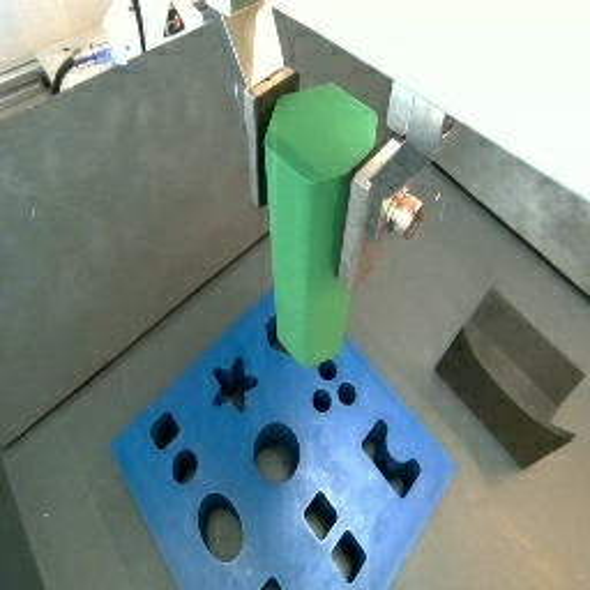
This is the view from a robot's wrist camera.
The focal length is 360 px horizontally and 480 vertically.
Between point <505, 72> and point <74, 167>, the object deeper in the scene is point <74, 167>.
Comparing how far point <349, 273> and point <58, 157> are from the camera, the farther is point <58, 157>.
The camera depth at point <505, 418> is 0.375 m.
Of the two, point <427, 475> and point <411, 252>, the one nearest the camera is point <427, 475>.
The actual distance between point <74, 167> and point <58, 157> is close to 0.015 m.
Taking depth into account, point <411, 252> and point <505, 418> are 0.204 m apart.
